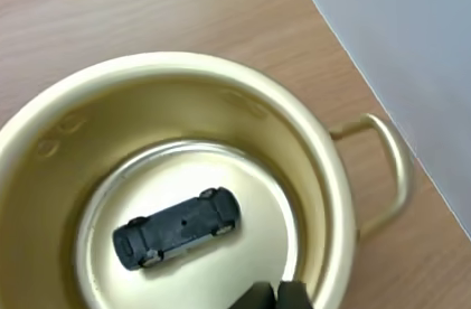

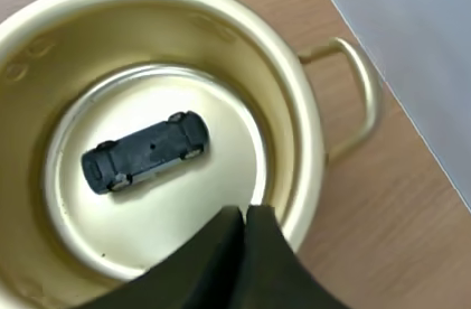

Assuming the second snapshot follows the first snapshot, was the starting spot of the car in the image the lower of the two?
yes

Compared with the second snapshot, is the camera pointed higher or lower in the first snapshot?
higher

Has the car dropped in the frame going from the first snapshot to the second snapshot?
no

